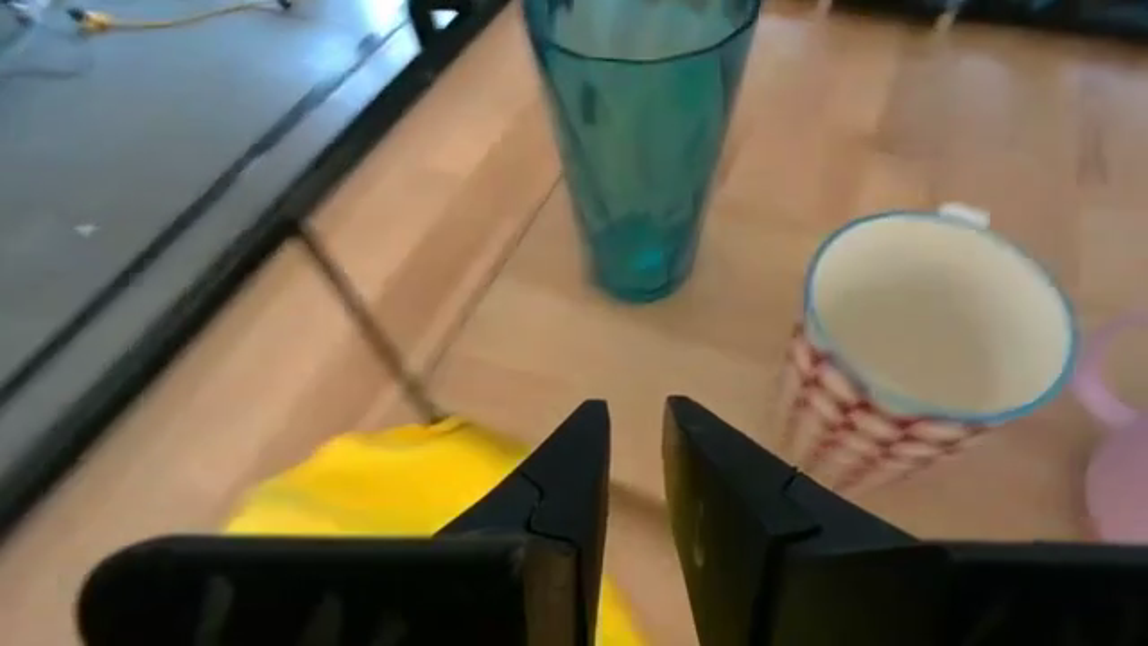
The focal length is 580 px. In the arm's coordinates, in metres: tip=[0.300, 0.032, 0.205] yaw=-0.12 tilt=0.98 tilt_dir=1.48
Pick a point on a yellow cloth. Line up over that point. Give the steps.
Yellow cloth: pixel (386, 503)
Going straight down, the gripper lands at: (622, 625)
Error right in the picture ≈ -0.124 m
Error up in the picture ≈ 0.060 m
Picture right, in the arm's axes = (cos(yaw), sin(yaw)) = (cos(-0.12), sin(-0.12)) = (0.993, -0.120)
Picture up, in the arm's axes = (-sin(yaw), cos(yaw)) = (0.120, 0.993)
Move = error right × picture right + error up × picture up = -0.124 × (0.993, -0.120) + 0.060 × (0.120, 0.993) = (-0.116, 0.074) m
Target = tip + move = (0.300, 0.032) + (-0.116, 0.074) = (0.184, 0.106) m
Length of the move = √((-0.116)² + 0.074²) = 0.138 m
Lined up already (within 0.02 m)? 0.138 ≥ 0.02, so no
